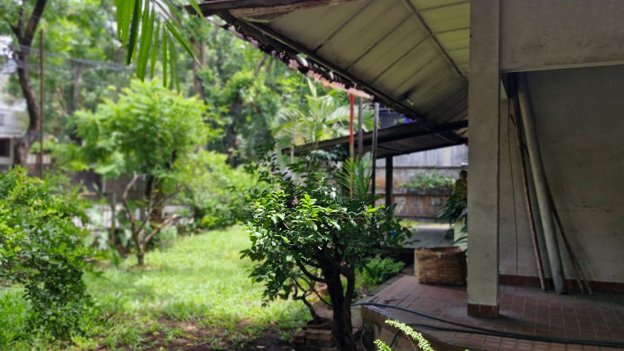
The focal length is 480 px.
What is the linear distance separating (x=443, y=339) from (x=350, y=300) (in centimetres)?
88

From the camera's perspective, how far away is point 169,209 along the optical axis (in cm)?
1611

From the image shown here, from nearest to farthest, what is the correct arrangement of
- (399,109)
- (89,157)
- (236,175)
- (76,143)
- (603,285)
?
(603,285), (399,109), (89,157), (236,175), (76,143)

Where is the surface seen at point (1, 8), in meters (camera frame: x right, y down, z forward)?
(-6.39, -3.45, 9.60)

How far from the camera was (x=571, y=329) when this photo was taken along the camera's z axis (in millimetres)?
3822

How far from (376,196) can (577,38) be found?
1974mm

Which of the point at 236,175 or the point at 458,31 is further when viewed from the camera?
the point at 236,175

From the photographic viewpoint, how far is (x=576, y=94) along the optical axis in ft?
17.3

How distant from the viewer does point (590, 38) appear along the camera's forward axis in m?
3.77

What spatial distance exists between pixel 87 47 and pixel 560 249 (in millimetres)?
18952

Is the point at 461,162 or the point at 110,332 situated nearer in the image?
the point at 110,332

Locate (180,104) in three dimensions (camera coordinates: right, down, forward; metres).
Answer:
(-2.75, -1.49, 9.86)

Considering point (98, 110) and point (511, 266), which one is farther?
point (98, 110)

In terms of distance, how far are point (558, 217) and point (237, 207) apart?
3.43 m

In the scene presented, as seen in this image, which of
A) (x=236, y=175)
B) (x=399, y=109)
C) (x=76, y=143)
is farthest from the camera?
(x=76, y=143)

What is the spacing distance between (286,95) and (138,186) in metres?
5.81

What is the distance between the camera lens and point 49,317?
4540mm

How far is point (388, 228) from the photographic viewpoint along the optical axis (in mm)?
4159

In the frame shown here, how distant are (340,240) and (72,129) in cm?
1998

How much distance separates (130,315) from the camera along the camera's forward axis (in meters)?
5.99

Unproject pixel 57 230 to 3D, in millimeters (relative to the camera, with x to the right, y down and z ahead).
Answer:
(-2556, 556, 4675)

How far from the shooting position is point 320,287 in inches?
273

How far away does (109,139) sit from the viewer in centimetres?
991
